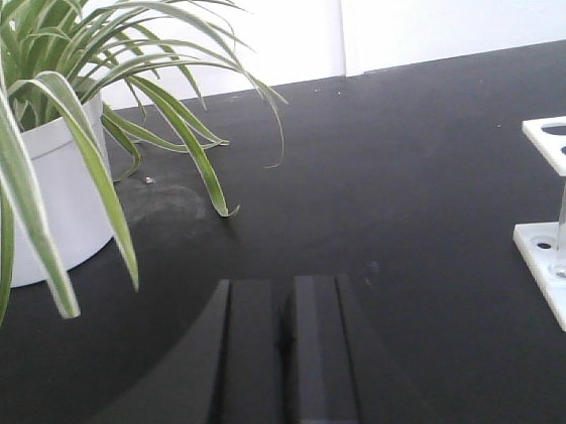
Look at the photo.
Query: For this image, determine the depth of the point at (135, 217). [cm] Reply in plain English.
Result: The image puts the point at (135, 217) at a depth of 48.5 cm.
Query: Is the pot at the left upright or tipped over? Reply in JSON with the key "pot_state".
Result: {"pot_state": "upright"}
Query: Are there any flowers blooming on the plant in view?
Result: No, only leaves are visible.
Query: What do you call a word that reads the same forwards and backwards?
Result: A palindrome
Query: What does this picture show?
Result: A leafy green plant with pale-edged leaves sits in a white pot on a dark surface, with part of a white object with holes at the right edge and blurry dark gripper parts at the bottom.
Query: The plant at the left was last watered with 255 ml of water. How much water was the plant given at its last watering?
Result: 255 ml
